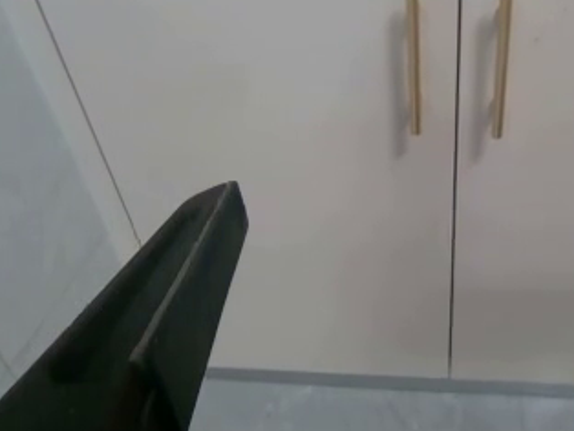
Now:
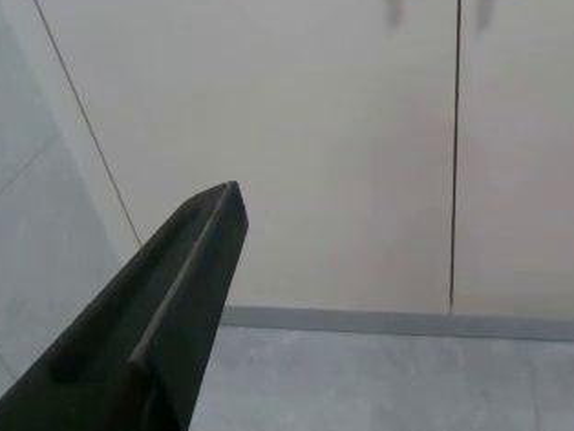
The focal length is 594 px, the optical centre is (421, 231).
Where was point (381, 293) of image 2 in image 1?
[386, 360]
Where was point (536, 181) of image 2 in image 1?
[523, 274]
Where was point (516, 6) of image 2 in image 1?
[503, 147]
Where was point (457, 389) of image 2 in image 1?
out of view
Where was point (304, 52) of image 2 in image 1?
[321, 175]
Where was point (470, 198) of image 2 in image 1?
[465, 286]
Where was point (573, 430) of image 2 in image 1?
out of view
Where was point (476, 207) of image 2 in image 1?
[470, 293]
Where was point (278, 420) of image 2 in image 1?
out of view
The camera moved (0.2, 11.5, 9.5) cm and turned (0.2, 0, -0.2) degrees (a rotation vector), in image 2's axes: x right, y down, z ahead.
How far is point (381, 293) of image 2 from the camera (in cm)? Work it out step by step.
Same point in image 1: (386, 360)
Lens distortion: small
Corrected for the turn = (386, 360) rotated by (-0.2, 0, 0.2) degrees = (386, 362)
Parallax in y = 362 − 293 = 69 px
Pixels from centre = 362 − 231 = 131 px
Depth = (focal length × move down − pixels from centre × move ahead) / parallax = (594 × 11.5 − 131 × 9.5) / 69 = (6831 − 1244.5) / 69 = 5586.5 / 69 = 81.0 cm
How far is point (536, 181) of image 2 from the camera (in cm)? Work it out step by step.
Same point in image 1: (523, 274)
Lens distortion: small
Corrected for the turn = (523, 274) rotated by (-0.2, 0, 0.2) degrees = (523, 276)
Parallax in y = 276 − 181 = 95 px
Pixels from centre = 276 − 231 = 45 px
Depth = (focal length × move down − pixels from centre × move ahead) / parallax = (594 × 11.5 − 45 × 9.5) / 95 = (6831 − 427.5) / 95 = 6403.5 / 95 = 67.4 cm
